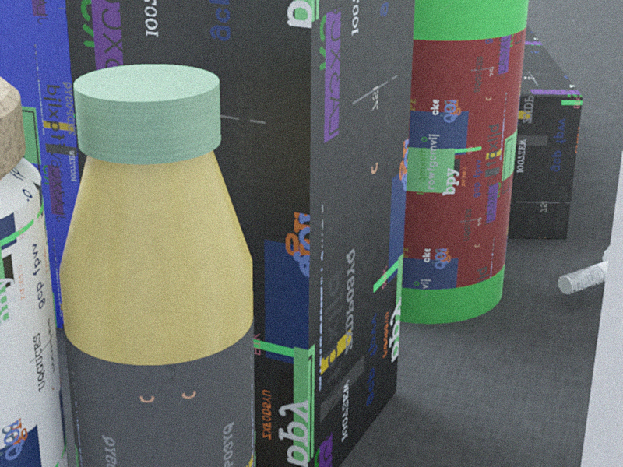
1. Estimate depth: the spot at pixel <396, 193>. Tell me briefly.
I'd say 327 millimeters.
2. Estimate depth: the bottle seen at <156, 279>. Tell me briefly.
I'd say 215 millimeters.
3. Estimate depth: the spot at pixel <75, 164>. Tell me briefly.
I'd say 374 millimeters.
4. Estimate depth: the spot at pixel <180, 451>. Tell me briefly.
I'd say 230 millimeters.
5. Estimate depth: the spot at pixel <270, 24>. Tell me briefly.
I'd say 254 millimeters.
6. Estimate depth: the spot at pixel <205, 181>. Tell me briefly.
I'd say 219 millimeters.
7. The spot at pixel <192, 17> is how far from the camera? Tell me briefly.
262 millimeters, roughly.
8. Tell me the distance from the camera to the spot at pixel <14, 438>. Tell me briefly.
That's 217 millimeters.
